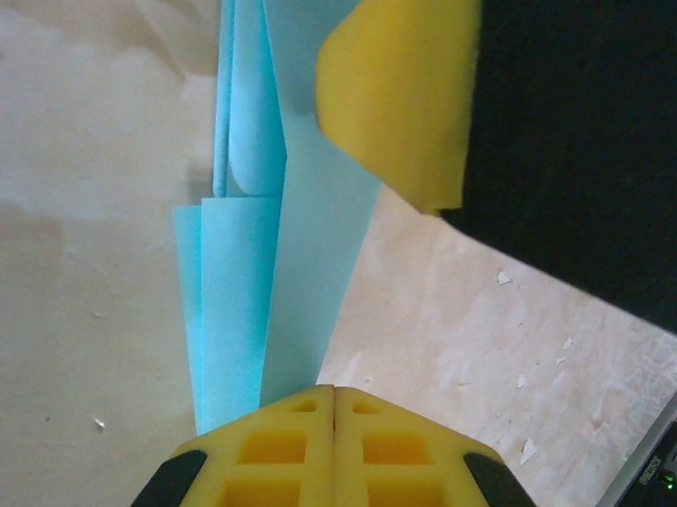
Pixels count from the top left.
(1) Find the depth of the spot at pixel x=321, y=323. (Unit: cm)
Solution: 9.4cm.
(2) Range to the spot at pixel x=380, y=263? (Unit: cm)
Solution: 11.6cm.
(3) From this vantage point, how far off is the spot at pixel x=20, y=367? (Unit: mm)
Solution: 67mm.
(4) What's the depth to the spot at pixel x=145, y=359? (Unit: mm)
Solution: 79mm.
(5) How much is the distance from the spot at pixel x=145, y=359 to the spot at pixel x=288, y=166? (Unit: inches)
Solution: 1.9in.
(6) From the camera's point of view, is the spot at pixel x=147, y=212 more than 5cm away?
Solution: Yes.
